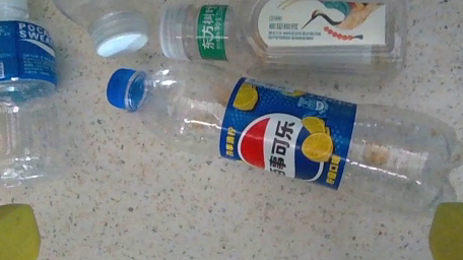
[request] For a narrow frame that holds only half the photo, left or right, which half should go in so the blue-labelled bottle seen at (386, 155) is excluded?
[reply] left
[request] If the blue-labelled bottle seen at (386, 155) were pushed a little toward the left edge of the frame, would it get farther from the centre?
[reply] no
